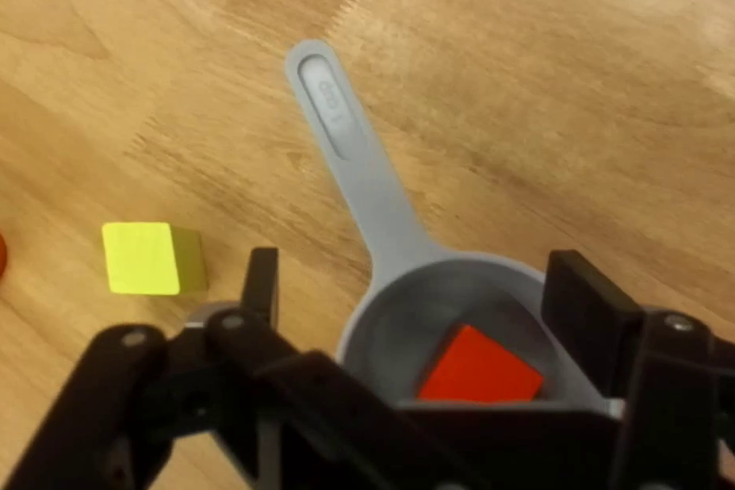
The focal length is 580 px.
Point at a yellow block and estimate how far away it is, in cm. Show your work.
Pixel: (143, 259)
Endpoints: (105, 259), (204, 259)
Size in pixels = 204 − 105 = 99 px
Actual size ≈ 4.1 cm
Distance from the camera = focal length × actual size / size in pixels = 580 × 4.1 / 99 = 24.0 cm
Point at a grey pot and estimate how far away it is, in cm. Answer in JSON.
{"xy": [401, 328], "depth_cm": 23.7}
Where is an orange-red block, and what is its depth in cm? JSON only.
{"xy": [480, 371], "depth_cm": 20.3}
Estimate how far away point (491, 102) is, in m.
0.244
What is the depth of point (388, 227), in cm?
18.9
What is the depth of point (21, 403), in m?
0.265
